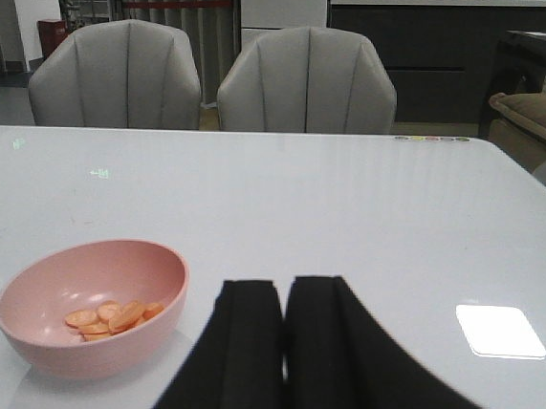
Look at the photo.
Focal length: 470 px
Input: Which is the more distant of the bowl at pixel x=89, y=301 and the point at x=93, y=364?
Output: bowl at pixel x=89, y=301
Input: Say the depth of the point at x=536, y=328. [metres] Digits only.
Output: 0.406
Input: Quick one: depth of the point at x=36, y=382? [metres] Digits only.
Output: 0.344
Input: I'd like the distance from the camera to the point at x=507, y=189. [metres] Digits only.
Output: 0.672
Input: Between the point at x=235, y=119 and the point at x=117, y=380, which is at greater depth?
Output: point at x=235, y=119
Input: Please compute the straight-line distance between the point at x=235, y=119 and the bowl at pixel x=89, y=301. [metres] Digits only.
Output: 0.912
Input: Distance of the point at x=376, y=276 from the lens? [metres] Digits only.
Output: 0.471
